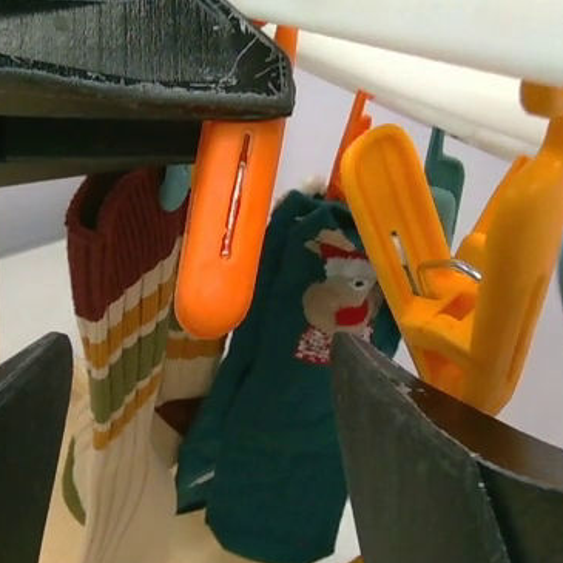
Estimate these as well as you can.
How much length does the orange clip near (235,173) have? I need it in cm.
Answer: 4.4 centimeters
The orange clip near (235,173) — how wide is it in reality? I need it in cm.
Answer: 1.5 centimeters
